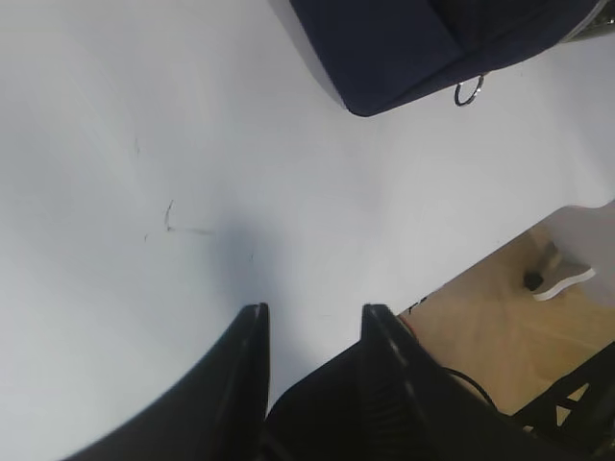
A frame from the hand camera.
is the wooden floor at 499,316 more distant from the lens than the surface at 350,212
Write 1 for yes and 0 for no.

1

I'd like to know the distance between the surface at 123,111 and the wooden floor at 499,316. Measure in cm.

approximately 138.5 centimeters

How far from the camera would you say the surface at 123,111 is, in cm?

approximately 32.2 centimeters

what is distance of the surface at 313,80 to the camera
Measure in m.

approximately 0.368 meters

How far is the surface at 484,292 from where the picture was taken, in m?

approximately 1.431 meters

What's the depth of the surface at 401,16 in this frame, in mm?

approximately 273 millimeters

